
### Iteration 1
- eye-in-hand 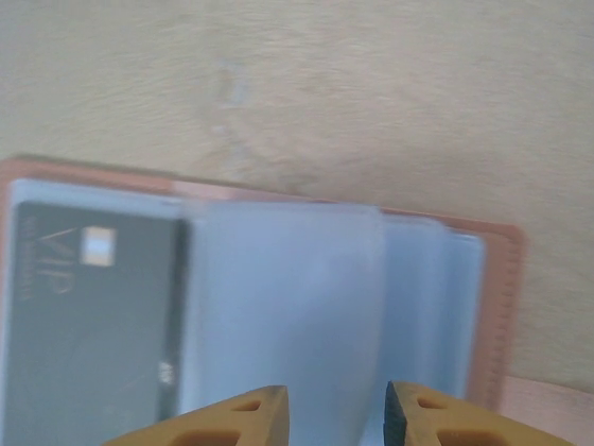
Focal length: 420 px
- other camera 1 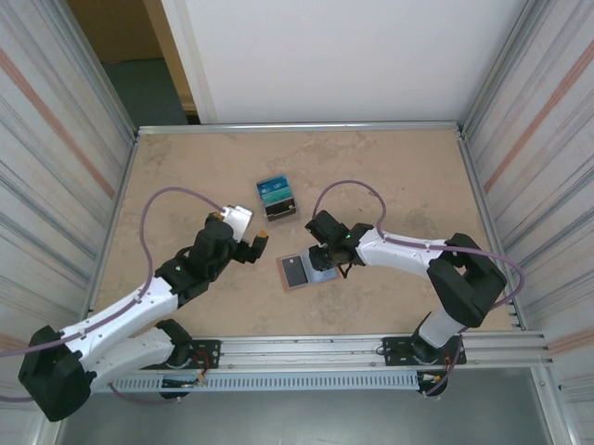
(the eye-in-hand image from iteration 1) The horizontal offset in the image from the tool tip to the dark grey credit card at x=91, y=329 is 7.5 centimetres to the left.

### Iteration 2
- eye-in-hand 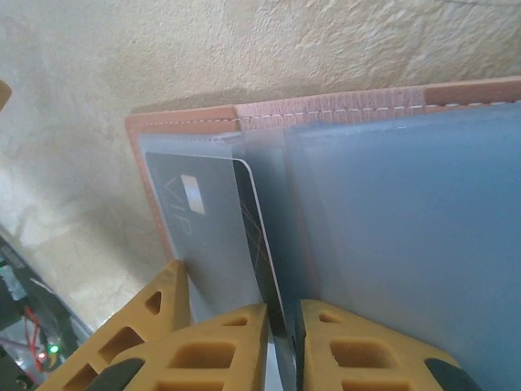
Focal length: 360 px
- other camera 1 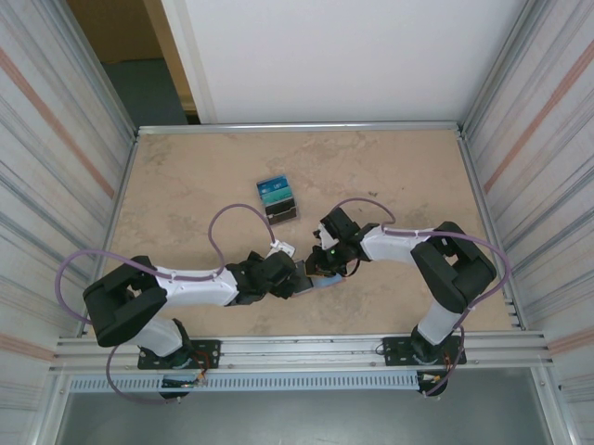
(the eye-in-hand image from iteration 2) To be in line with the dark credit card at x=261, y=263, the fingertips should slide 0.6 centimetres to the left.
